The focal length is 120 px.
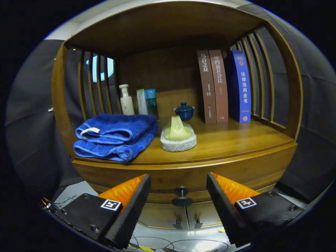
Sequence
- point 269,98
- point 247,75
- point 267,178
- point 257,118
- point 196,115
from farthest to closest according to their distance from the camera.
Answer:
point 196,115, point 257,118, point 247,75, point 269,98, point 267,178

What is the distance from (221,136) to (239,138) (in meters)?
0.04

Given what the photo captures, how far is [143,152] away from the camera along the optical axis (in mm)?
232

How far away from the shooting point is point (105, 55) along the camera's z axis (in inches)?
14.39

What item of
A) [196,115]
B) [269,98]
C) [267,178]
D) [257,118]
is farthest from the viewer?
[196,115]

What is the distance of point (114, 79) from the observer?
0.47m

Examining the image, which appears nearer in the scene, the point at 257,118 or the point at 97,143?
the point at 97,143

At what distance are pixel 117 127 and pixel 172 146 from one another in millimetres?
123

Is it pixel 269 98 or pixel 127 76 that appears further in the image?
pixel 127 76

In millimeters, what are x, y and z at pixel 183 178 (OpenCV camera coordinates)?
(24, 101, 179)

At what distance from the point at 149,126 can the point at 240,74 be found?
31.0cm

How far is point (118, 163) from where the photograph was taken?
0.20m

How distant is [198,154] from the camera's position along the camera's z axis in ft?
0.65

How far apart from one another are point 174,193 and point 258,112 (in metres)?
0.37

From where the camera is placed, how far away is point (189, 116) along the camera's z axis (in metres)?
0.40

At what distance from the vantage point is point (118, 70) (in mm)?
483

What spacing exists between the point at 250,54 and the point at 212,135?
377mm

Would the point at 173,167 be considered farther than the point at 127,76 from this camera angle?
No

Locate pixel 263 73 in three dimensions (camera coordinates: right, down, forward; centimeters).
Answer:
(28.3, -19.0, 23.5)

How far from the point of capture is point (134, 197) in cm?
8.3

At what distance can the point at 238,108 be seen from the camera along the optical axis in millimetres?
313

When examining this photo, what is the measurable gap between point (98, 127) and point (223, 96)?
13.88 inches

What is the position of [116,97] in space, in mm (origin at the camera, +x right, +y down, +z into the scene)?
(-229, -141, 477)
